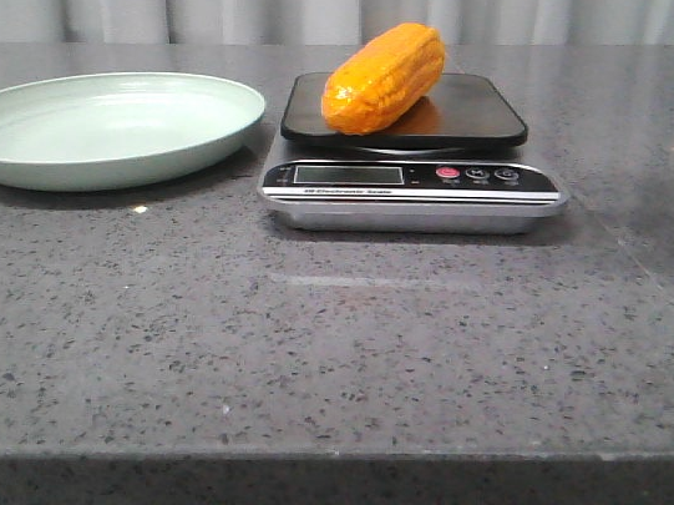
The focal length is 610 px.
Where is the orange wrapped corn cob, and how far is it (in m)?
(383, 76), 0.310 m
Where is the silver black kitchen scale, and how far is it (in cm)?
(405, 144), 32.3 cm
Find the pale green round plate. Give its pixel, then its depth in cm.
(29, 135), 42.5 cm
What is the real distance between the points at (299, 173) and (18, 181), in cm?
14.4
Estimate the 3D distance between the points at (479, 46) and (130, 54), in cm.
45.2
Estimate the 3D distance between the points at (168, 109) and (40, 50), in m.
0.402
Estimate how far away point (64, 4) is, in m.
0.808
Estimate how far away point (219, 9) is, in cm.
78.6
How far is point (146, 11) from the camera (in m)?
0.752
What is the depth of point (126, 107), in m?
0.477
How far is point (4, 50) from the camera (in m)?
0.769
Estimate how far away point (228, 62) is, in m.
0.778
